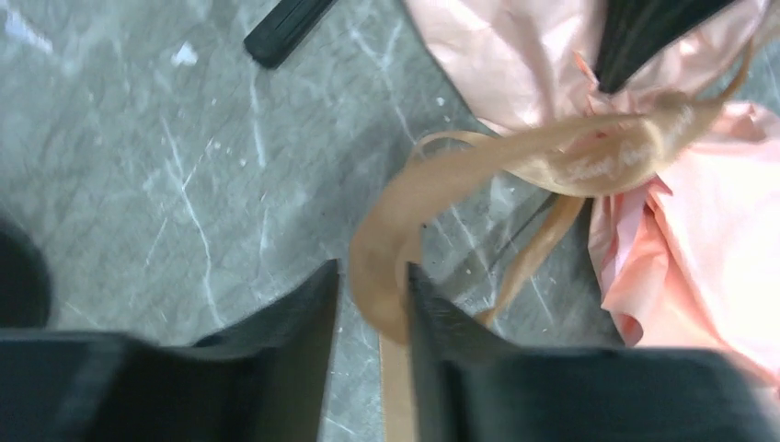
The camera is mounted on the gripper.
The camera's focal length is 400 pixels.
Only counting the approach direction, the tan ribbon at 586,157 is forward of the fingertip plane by 5 centimetres.
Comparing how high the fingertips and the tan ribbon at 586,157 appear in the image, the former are lower.
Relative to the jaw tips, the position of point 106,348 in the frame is lower.
